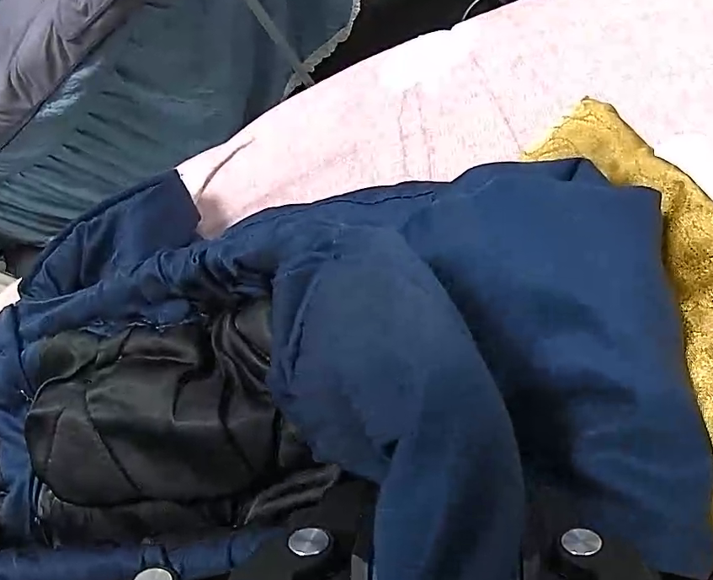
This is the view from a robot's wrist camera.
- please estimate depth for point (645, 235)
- That's 0.108 m.
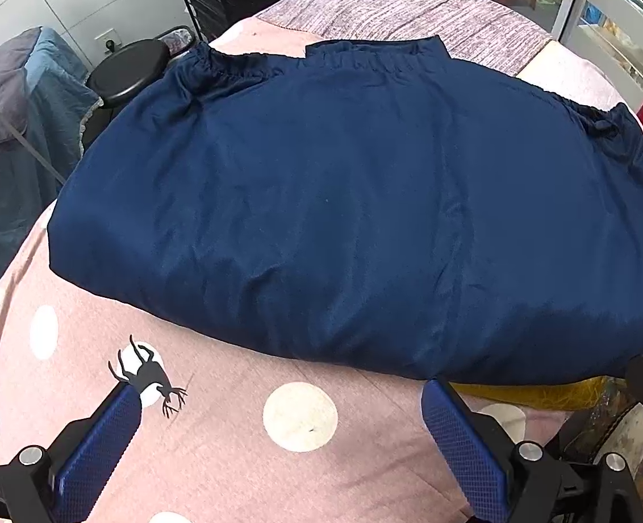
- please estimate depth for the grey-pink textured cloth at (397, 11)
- That's 0.409 m.
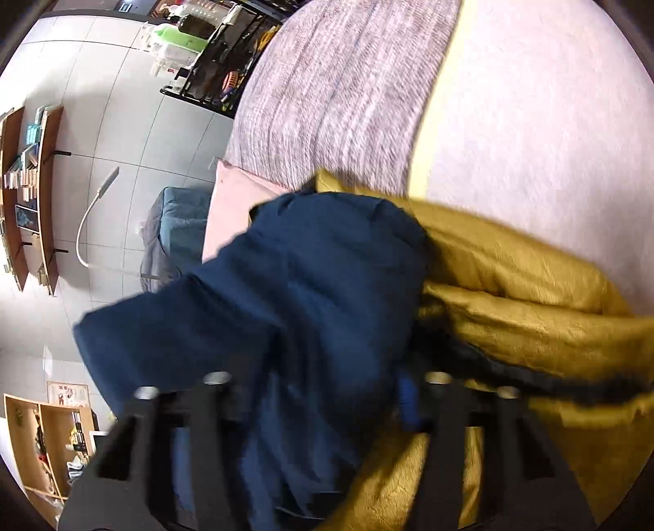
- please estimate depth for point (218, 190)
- That's 0.401 m.
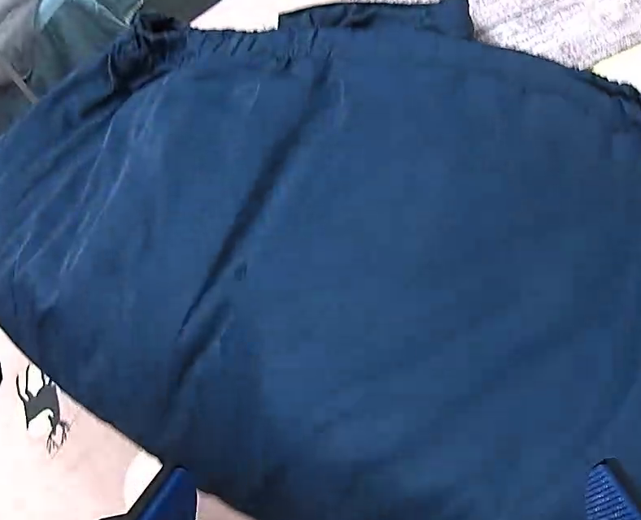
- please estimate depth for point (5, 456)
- That's 0.421 m.
